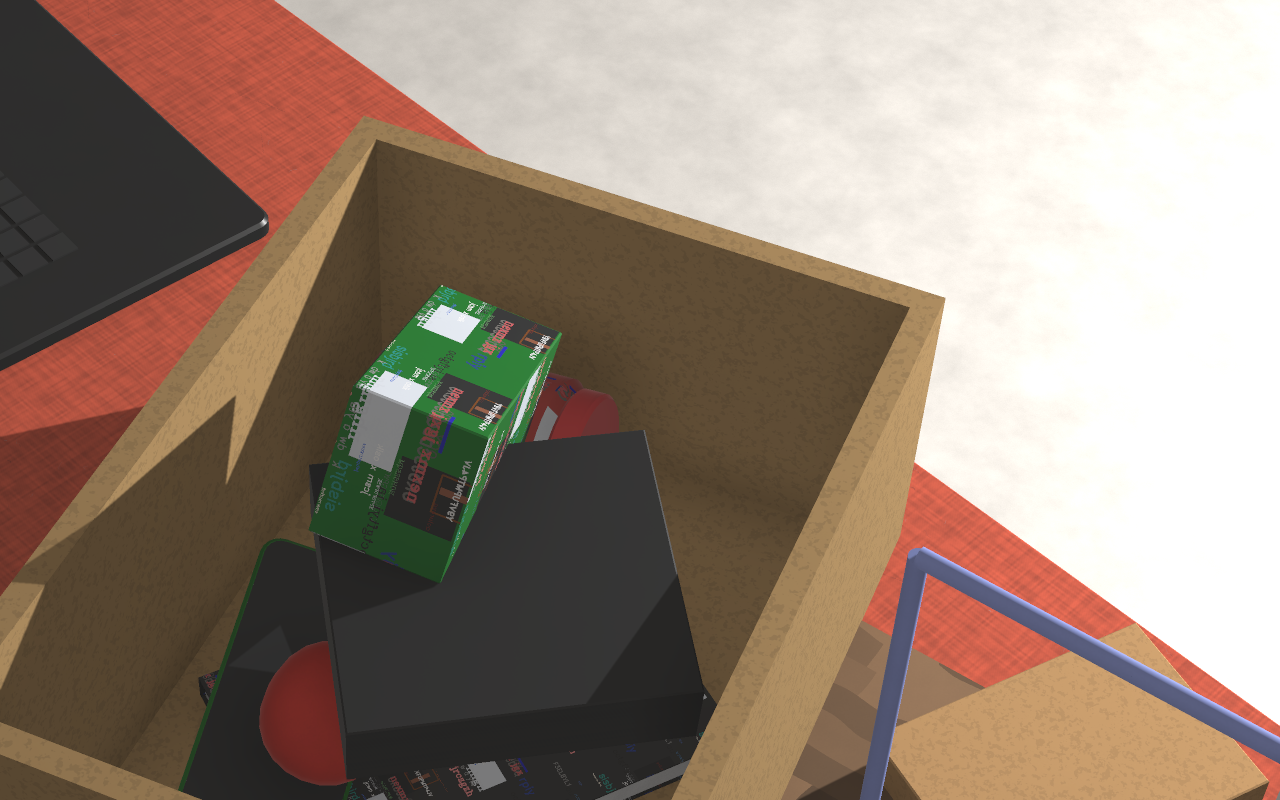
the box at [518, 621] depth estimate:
1.11 m.
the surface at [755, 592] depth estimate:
1.30 m.
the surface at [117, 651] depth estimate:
1.16 m.
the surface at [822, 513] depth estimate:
1.12 m.
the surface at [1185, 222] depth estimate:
2.53 m.
